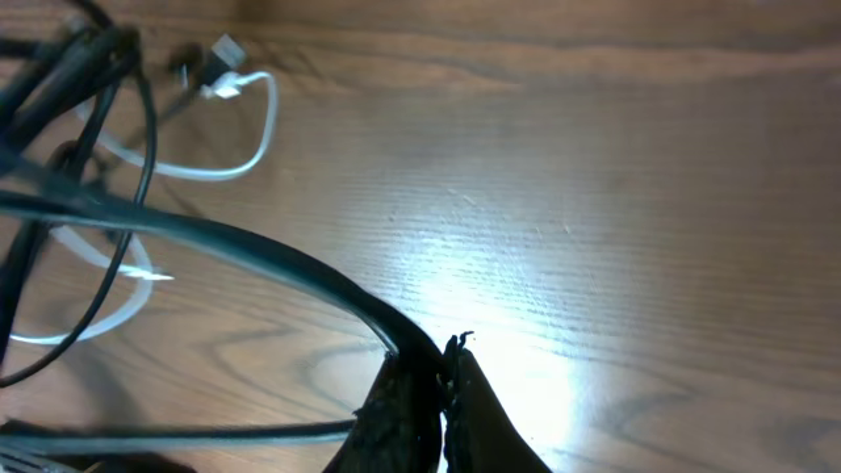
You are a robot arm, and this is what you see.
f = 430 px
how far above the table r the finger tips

The fingertips are 7.2 inches off the table.

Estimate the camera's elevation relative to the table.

The lens's height over the table is 10.2 inches.

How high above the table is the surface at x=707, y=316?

Measured up from the table, the surface at x=707, y=316 is at 0.0 inches.

